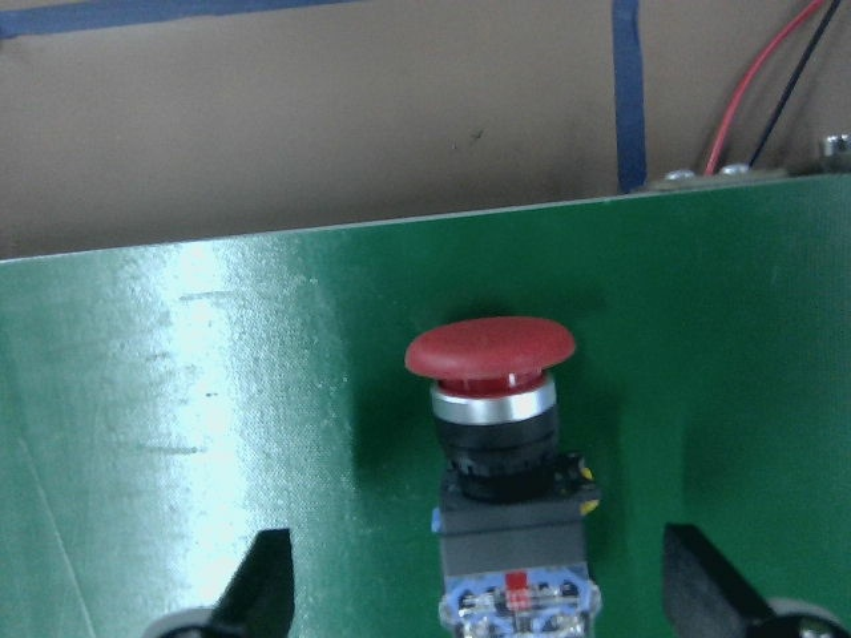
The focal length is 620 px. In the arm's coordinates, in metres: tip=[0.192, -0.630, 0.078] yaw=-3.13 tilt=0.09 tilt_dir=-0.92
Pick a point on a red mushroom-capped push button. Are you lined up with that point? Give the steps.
Red mushroom-capped push button: at (495, 355)
Going straight down, the gripper lands at: (473, 541)
Offset right in the picture: about 0.007 m
Offset up in the picture: about 0.049 m
Picture right, in the arm's axes = (cos(yaw), sin(yaw)) = (cos(-3.13), sin(-3.13)) = (-1.000, -0.012)
Picture up, in the arm's axes = (-sin(yaw), cos(yaw)) = (0.012, -1.000)
Move = offset right * picture right + offset up * picture up = 0.007 * (-1.000, -0.012) + 0.049 * (0.012, -1.000) = (-0.006, -0.049) m
Goal = tip + move = (0.192, -0.630) + (-0.006, -0.049) = (0.186, -0.679) m
Length of the move = sqrt((-0.006)^2 + (-0.049)^2) = 0.049 m
Lined up (within 0.02 m)? 0.049 >= 0.02, so no
